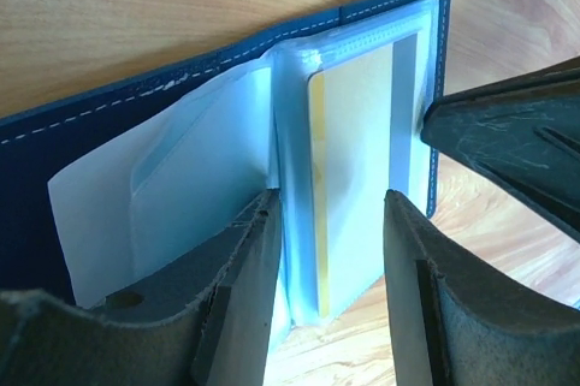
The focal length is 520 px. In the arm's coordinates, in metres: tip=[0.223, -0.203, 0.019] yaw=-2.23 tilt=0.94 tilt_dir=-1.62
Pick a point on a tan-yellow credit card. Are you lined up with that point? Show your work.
Tan-yellow credit card: at (351, 85)
Where the gripper would land, going straight down: (327, 198)
Error right in the picture ≈ 0.009 m
Error up in the picture ≈ 0.032 m
Picture right, in the arm's axes = (cos(yaw), sin(yaw)) = (cos(-2.23), sin(-2.23)) = (-0.612, -0.790)
Picture up, in the arm's axes = (-sin(yaw), cos(yaw)) = (0.790, -0.612)
Move = error right · picture right + error up · picture up = 0.009 · (-0.612, -0.790) + 0.032 · (0.790, -0.612) = (0.020, -0.027) m
New position = tip + move = (0.223, -0.203) + (0.020, -0.027) = (0.243, -0.230) m
Length of the move = √(0.020² + (-0.027)²) = 0.034 m
Lined up (within 0.02 m)? 0.034 ≥ 0.02, so no
